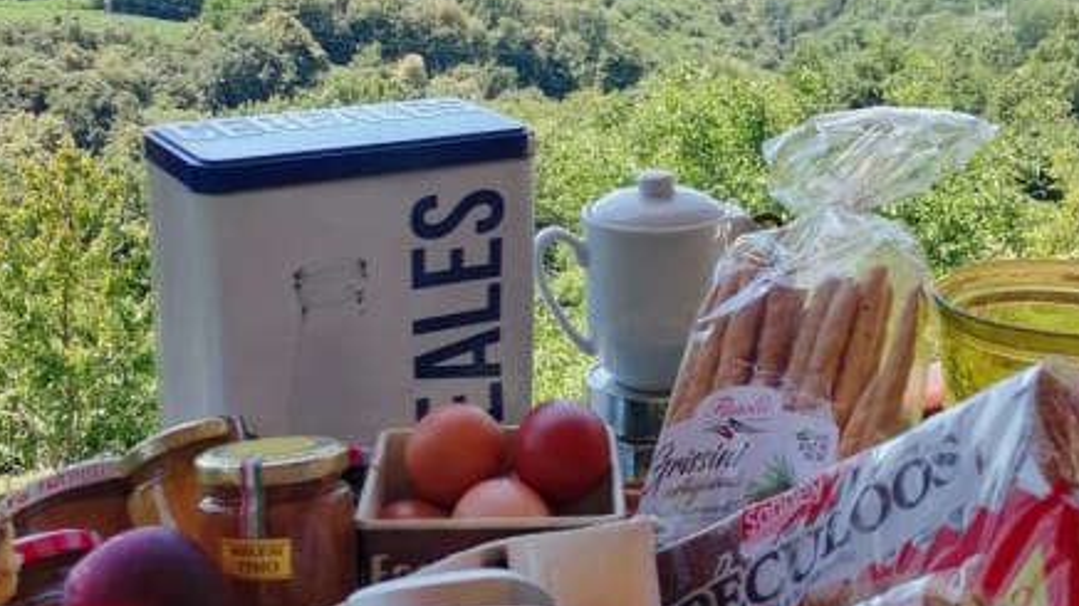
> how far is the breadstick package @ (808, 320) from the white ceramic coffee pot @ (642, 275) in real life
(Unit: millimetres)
roughly 140 mm
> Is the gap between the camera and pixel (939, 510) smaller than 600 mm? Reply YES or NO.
NO
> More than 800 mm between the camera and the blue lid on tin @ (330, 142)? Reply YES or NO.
YES
